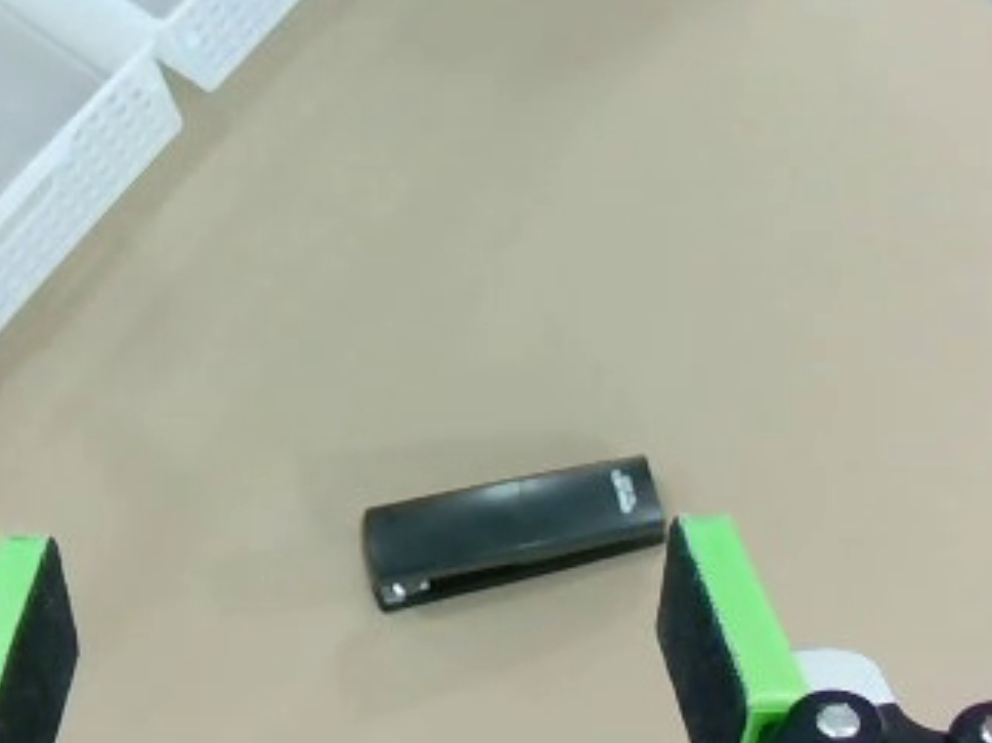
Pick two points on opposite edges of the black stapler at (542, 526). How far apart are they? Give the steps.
Actual size ≈ 11.2 cm
Endpoints: (367, 562), (659, 503)
Size in the image = √((659 - 367)² + (562 - 503)²) = 298 px
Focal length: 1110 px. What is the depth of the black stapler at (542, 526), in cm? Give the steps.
Distance from the camera = focal length · actual size / size in the image = 1110 · 11.2 / 298 = 41.7 cm
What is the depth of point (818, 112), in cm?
49.3
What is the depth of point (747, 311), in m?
0.460
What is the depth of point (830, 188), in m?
0.474
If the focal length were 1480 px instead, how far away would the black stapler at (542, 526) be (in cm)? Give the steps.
Distance from the camera = focal length · actual size / size in the image = 1480 · 11.2 / 298 = 55.6 cm
